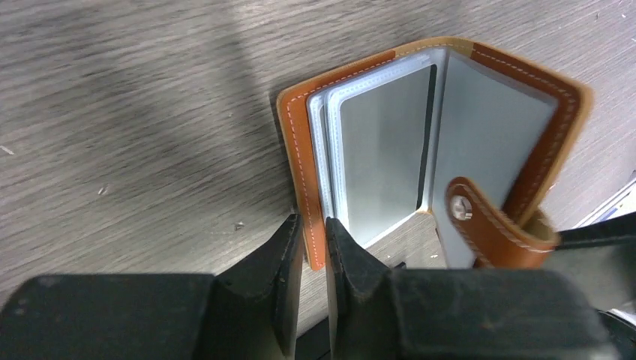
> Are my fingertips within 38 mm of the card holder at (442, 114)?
No.
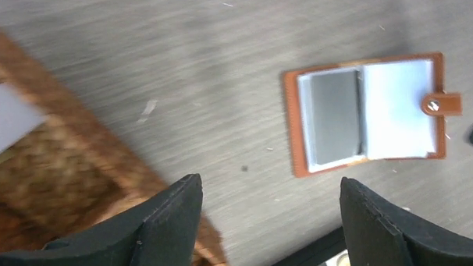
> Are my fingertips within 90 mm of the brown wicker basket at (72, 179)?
No.
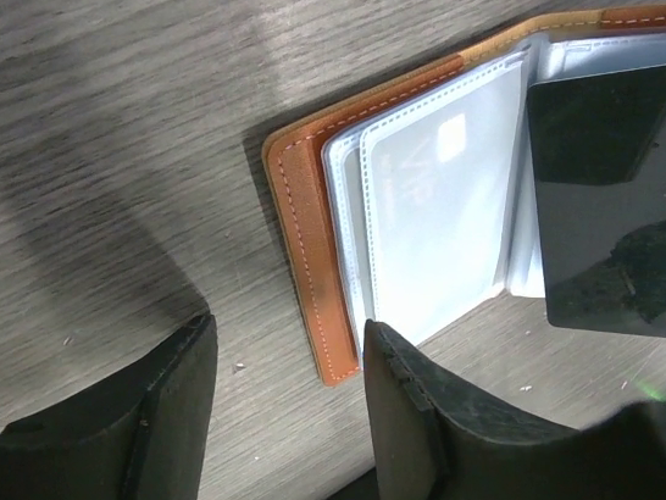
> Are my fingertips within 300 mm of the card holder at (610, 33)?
Yes.
